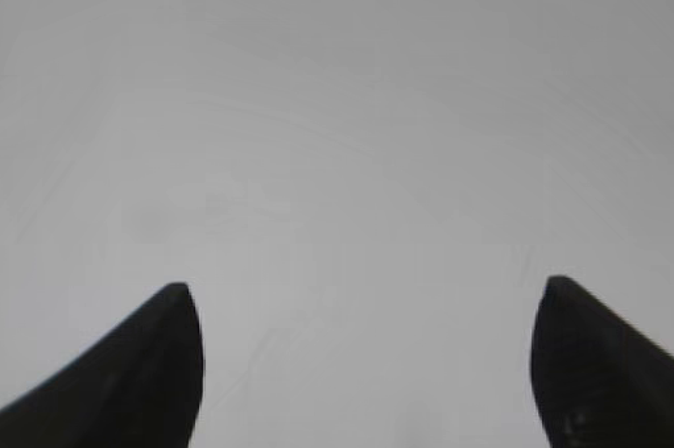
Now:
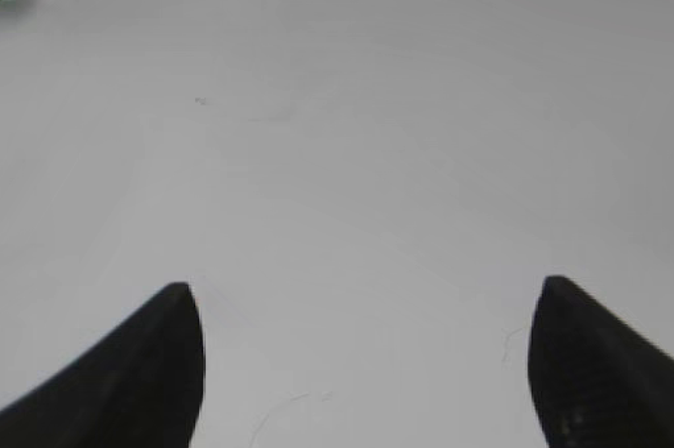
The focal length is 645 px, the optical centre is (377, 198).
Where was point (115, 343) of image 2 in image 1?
on the gripper
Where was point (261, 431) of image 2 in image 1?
[259, 348]
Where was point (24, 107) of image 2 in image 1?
out of view
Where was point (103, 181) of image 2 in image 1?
[66, 56]
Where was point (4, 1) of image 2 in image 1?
out of view
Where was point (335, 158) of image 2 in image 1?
[335, 27]
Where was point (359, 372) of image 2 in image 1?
[362, 284]
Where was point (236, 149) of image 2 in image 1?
[218, 15]
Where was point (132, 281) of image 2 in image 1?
[109, 180]
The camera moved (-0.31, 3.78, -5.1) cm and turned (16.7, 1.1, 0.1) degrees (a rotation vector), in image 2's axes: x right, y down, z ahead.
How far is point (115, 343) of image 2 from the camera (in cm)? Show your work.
Same point in image 1: it moves with the camera, so can't triangulate
Depth ~ 9.5 cm
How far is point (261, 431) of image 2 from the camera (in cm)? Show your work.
Same point in image 1: (259, 348)
Lens distortion: small
With the camera's turn undone = (259, 348) rotated by (-16.7, -1.1, -0.1) degrees = (231, 569)
Shift in y = 569 - 431 = 138 px
Pixels from centre = 569 - 198 = 371 px
Depth = (focal length * move down - pixels from centre * move ahead) / shift = (645 * 3.78 - 371 * (-5.1)) / 138 = (2438.1 - (-1892.1)) / 138 = 4330.2 / 138 = 31.4 cm
